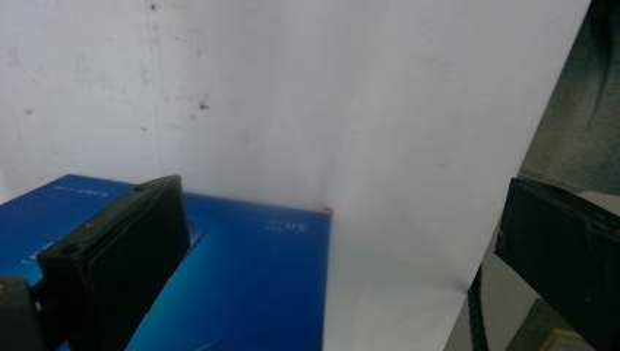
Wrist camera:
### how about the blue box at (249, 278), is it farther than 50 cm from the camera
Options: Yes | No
No

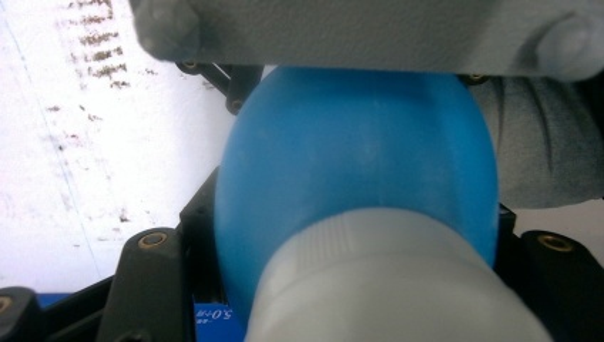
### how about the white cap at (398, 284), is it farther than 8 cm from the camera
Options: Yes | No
No

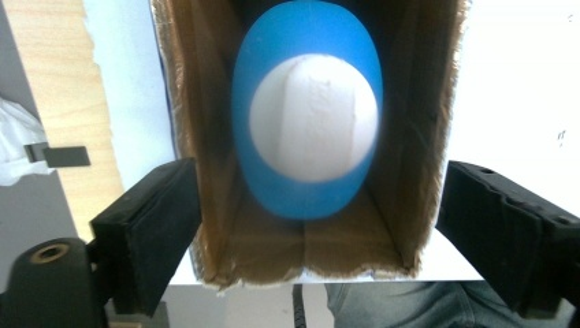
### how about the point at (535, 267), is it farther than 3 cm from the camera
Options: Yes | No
Yes

